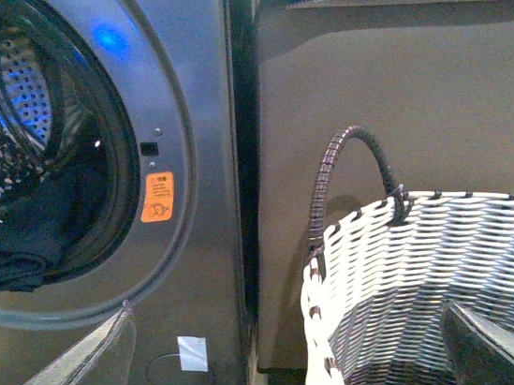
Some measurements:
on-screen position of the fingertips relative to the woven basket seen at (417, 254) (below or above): Below
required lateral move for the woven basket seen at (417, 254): Right
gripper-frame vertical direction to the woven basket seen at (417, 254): Down
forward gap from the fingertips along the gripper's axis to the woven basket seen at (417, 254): 9.4 in
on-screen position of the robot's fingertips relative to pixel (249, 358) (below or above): Above
